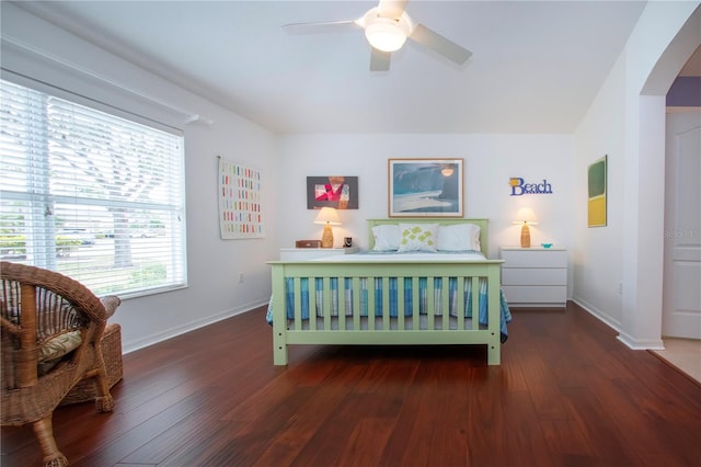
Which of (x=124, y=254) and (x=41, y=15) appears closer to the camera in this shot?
(x=41, y=15)

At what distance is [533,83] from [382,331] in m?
2.93

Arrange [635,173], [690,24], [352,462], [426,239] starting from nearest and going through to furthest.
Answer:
[352,462] → [690,24] → [635,173] → [426,239]

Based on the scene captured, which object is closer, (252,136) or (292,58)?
(292,58)

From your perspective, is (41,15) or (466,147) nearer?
(41,15)

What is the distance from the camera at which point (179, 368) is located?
218 centimetres

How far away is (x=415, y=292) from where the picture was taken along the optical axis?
223 cm

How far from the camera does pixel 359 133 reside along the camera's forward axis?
4.32 meters

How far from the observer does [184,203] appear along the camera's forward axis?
3029mm

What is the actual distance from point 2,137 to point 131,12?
1.10 m

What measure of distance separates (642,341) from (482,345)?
1122 mm

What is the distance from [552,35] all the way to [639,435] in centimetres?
289

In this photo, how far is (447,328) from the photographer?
87.2 inches

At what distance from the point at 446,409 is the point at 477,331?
0.70m

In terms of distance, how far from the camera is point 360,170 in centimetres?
437

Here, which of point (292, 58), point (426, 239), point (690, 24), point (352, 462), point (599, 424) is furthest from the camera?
point (426, 239)

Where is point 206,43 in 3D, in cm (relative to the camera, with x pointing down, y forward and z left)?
(-148, 258, 112)

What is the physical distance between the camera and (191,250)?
3.08 metres

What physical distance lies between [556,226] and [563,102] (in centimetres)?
144

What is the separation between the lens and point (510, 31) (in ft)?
8.88

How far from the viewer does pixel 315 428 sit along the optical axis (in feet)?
4.90

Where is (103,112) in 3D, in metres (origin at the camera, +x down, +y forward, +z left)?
(-0.86, 2.36, 1.76)

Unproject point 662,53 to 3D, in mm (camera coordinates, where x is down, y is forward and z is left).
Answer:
(-1186, 2182, -2051)
